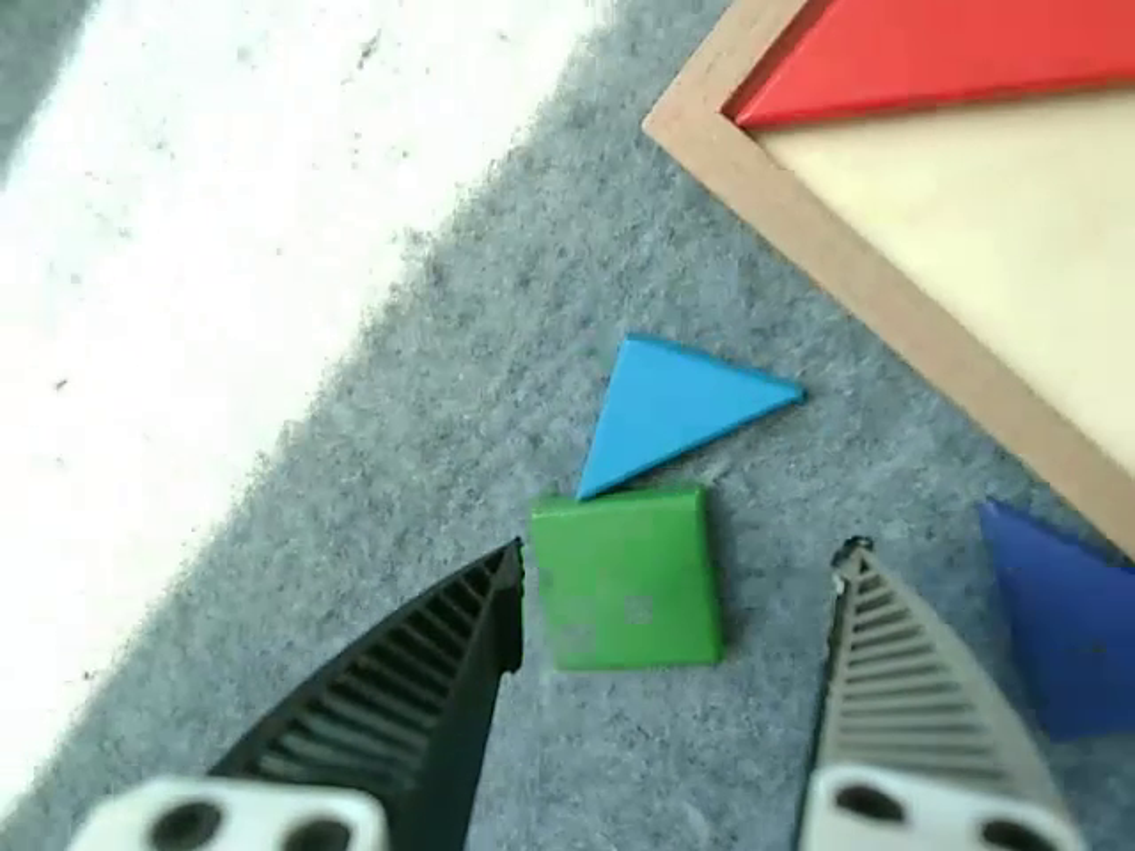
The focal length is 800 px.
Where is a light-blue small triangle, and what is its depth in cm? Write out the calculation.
Position in the image: (674, 406)
Opposite edges: (640, 336), (694, 450)
Apparent span = sqrt((694 - 640)**2 + (450 - 336)**2) = 126 px
Physical span ~ 2.4 cm
Distance from the camera = focal length * physical span / apparent span = 800 * 2.4 / 126 = 15.2 cm
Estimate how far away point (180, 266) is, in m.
0.18
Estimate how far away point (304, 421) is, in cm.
17.9
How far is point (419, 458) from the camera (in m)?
0.17
